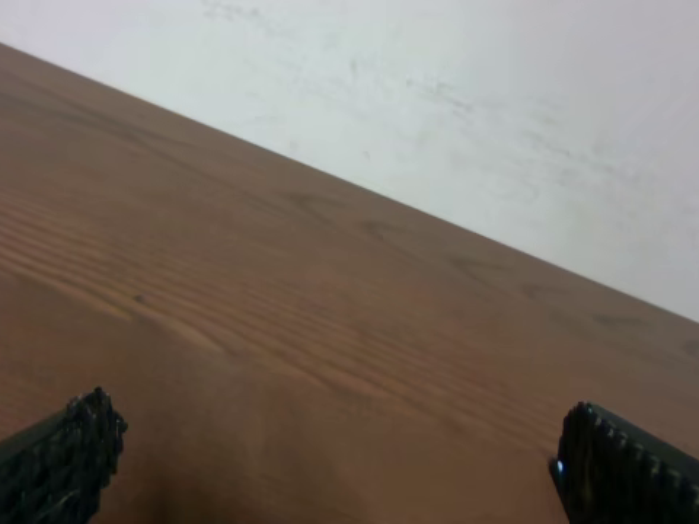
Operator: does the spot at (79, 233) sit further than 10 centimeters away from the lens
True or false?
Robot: true
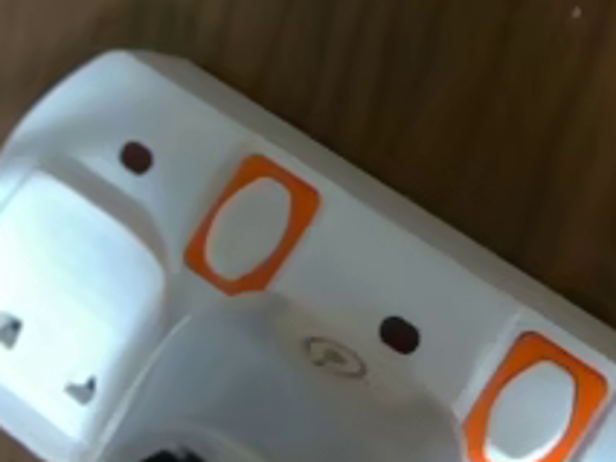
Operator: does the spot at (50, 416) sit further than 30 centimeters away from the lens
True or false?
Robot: false
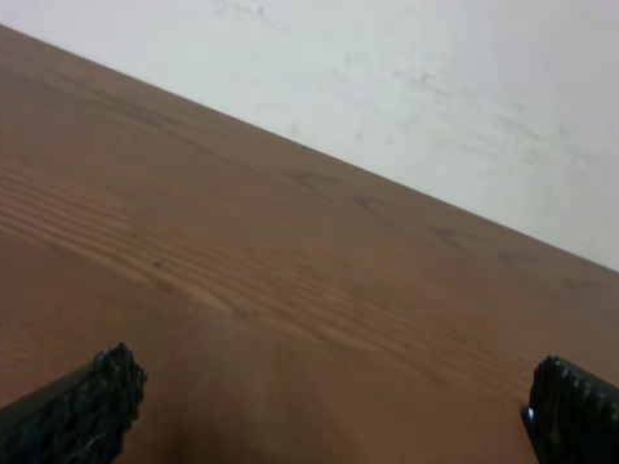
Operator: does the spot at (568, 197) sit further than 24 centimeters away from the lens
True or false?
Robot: true
